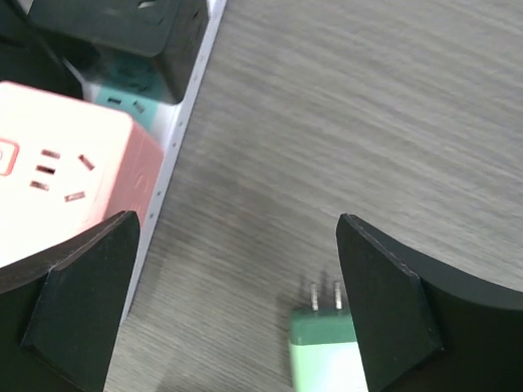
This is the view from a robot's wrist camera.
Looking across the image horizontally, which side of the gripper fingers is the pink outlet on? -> left
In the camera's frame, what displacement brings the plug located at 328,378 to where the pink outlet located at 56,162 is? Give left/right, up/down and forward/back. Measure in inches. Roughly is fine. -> 4 inches to the left, 4 inches up, 2 inches back
